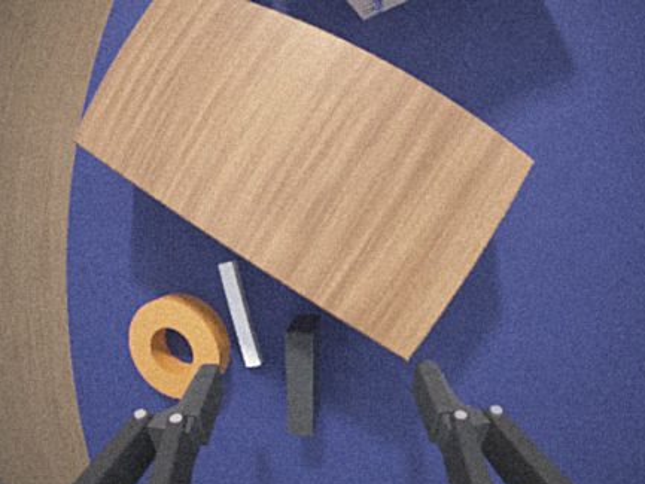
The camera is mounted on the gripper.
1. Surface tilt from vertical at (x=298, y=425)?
around 90°
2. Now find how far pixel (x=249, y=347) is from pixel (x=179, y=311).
around 0.047 metres
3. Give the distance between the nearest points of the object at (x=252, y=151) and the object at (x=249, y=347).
around 0.021 metres
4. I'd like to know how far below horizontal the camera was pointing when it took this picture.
around 83°
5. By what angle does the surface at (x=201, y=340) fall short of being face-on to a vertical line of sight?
around 0°
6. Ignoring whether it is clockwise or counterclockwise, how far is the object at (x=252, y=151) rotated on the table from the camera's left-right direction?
around 32°
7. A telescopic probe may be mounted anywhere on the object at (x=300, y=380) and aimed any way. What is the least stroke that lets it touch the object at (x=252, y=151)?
around 0.021 metres
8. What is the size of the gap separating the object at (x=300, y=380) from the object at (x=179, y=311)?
around 0.044 metres
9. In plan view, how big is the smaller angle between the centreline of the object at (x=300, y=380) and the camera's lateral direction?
around 90°
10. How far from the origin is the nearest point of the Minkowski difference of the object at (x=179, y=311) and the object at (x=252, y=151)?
around 0.056 metres
